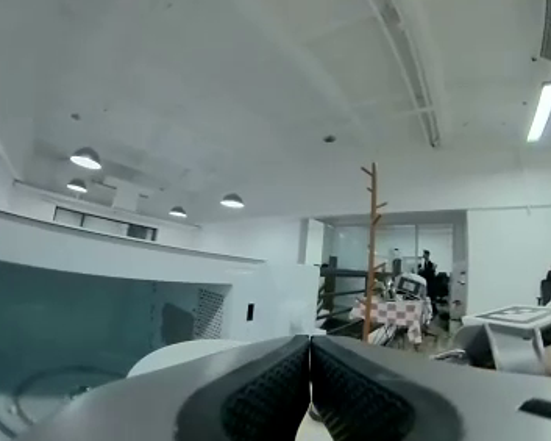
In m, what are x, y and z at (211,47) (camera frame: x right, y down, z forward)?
(-0.895, -2.262, 2.718)

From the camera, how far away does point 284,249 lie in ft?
17.062

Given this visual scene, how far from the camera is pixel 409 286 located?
2221mm

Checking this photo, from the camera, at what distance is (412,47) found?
1949 millimetres

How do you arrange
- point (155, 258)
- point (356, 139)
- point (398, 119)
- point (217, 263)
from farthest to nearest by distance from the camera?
point (356, 139) → point (398, 119) → point (217, 263) → point (155, 258)

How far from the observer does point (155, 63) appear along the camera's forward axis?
9.741 feet

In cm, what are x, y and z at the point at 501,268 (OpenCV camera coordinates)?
(356.9, 76.5, 272.5)

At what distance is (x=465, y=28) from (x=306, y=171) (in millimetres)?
3984

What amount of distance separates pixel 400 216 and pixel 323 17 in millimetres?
3641

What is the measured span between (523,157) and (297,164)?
15.045 ft

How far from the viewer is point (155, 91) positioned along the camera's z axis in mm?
3562

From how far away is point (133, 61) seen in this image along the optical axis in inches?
113.96

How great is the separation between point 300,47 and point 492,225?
3.990 metres

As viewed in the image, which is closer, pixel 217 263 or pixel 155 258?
pixel 155 258

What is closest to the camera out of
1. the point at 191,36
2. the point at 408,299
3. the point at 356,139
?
the point at 408,299

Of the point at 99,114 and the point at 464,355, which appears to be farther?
the point at 99,114

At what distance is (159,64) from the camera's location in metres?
3.004

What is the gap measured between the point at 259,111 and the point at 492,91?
367.3 cm

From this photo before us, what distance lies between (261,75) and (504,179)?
14.038ft

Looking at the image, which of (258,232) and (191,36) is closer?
(191,36)

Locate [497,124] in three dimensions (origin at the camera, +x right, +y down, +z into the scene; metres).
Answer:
(3.579, -1.629, 2.737)

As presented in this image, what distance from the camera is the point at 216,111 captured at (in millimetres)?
4120

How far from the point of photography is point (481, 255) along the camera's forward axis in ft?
9.798
